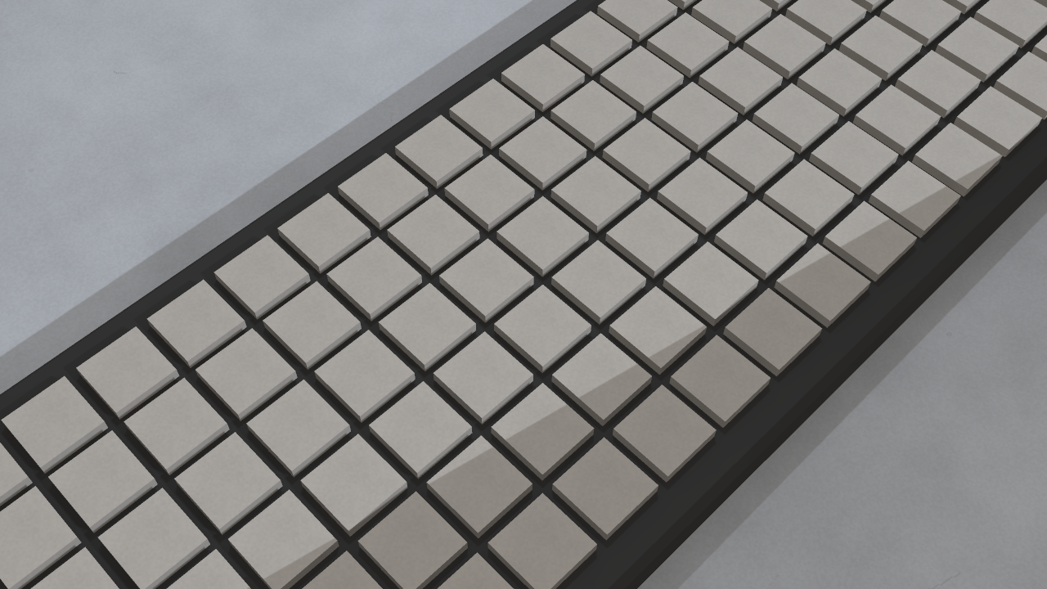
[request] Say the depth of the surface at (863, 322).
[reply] 279 mm.
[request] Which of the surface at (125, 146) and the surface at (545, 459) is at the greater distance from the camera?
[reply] The surface at (125, 146).
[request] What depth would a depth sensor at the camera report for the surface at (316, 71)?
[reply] 342 mm.
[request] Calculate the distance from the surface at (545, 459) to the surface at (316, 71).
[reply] 148 mm.
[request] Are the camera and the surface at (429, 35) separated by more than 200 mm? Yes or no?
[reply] Yes.
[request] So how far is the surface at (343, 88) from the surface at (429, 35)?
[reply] 32 mm.
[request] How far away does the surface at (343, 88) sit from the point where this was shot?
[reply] 338 mm.
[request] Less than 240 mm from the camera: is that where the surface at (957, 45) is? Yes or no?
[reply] No.
